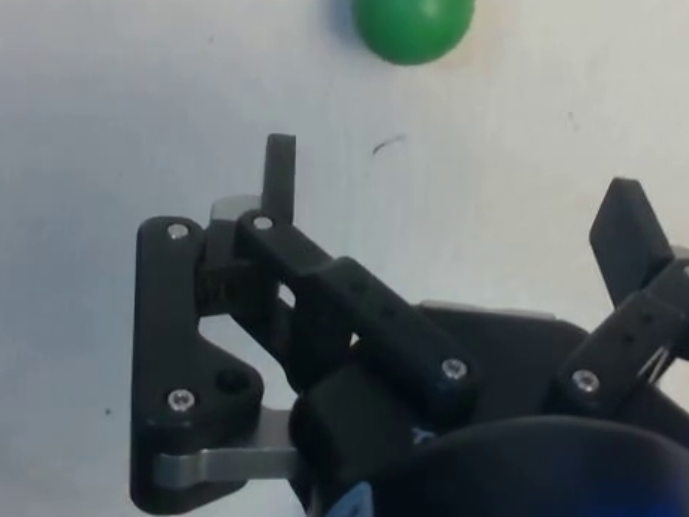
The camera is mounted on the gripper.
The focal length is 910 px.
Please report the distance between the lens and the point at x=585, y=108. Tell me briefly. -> 382 millimeters or so.
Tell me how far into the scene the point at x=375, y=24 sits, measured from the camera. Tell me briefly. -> 324 millimeters from the camera.
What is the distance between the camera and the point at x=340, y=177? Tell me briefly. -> The point at x=340, y=177 sits about 400 millimeters away.
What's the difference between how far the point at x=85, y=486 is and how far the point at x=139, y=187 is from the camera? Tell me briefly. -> I'd say 111 millimeters.
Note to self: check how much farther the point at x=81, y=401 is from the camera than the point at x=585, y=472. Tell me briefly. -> by 366 millimeters
